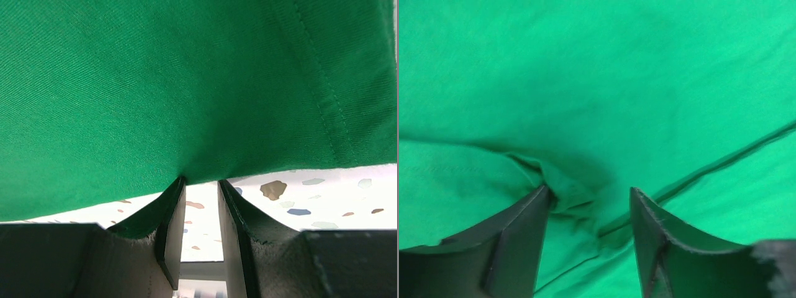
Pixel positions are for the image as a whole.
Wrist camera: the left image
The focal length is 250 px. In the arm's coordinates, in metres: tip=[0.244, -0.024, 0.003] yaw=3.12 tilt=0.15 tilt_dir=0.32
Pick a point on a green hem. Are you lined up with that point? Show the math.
Green hem: at (248, 125)
Where the gripper would land: (200, 182)
Error right in the picture ~ 0.021 m
Error up in the picture ~ 0.057 m
Picture right, in the arm's axes = (cos(yaw), sin(yaw)) = (cos(3.12), sin(3.12)) = (-1.000, 0.022)
Picture up, in the arm's axes = (-sin(yaw), cos(yaw)) = (-0.022, -1.000)
Move = error right * picture right + error up * picture up = 0.021 * (-1.000, 0.022) + 0.057 * (-0.022, -1.000) = (-0.022, -0.057) m
Goal = tip + move = (0.244, -0.024) + (-0.022, -0.057) = (0.222, -0.081) m
Distance to move = sqrt((-0.022)**2 + (-0.057)**2) = 0.061 m
Lined up (within 0.02 m)? 0.061 >= 0.02, so no
